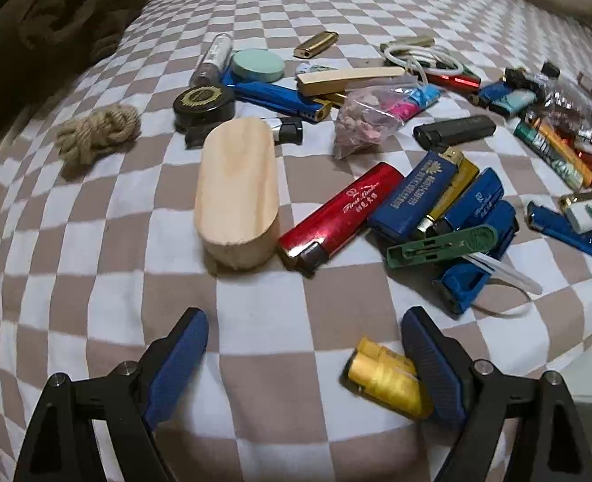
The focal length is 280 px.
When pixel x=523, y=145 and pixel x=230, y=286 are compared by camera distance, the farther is pixel x=523, y=145.
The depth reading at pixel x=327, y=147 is 16.9cm.
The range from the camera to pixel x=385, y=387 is 9.0cm.
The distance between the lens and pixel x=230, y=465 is 8.1cm.
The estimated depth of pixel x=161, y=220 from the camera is 14.2cm.
